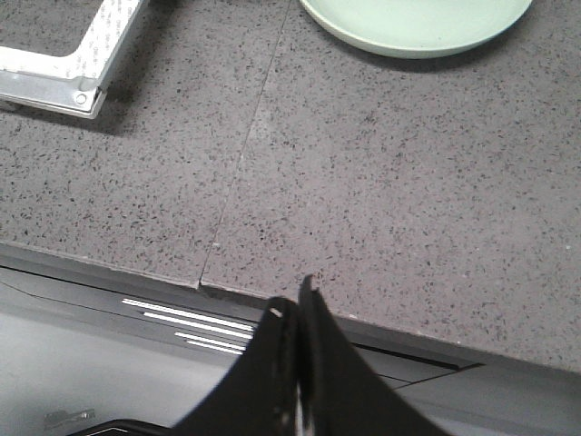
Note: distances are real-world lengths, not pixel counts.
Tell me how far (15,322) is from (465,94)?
1248mm

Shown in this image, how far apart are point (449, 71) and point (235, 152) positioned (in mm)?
175

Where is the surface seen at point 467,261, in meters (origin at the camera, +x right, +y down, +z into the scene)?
(0.112, 0.034, 0.281)

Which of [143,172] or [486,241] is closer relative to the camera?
[486,241]

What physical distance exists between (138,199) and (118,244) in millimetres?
33

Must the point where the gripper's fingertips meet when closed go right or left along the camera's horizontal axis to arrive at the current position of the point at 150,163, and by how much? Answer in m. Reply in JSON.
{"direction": "left", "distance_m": 0.100}

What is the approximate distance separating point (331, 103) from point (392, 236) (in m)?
0.112

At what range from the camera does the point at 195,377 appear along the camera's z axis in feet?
3.657

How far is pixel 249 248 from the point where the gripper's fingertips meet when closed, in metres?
0.173

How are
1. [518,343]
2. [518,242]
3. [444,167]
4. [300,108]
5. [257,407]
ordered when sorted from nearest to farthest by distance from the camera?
[257,407], [518,343], [518,242], [444,167], [300,108]

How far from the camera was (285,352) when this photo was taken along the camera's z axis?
0.085 meters

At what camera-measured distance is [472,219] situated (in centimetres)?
29.3

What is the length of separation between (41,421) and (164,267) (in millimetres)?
1059

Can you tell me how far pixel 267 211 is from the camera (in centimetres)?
29.8

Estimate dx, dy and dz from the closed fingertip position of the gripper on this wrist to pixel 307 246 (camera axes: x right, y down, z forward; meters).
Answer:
(0.010, -0.007, 0.171)

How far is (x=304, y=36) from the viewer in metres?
0.362

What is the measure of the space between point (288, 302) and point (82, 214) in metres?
0.235

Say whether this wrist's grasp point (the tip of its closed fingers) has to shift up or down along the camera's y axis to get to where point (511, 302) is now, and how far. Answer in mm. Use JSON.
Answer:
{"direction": "down", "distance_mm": 25}

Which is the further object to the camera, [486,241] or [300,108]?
[300,108]

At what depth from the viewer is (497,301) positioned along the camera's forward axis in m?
0.270

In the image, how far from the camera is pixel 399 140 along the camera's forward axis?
0.319m

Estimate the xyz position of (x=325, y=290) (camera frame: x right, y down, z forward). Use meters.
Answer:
(0.023, 0.051, 0.275)

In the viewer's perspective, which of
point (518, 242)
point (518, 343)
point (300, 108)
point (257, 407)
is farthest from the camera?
point (300, 108)

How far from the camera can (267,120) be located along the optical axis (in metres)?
0.329

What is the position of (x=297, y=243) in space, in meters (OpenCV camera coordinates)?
(0.006, 0.024, 0.288)

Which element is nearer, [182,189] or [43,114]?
[182,189]

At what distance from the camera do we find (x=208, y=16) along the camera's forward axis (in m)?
0.373
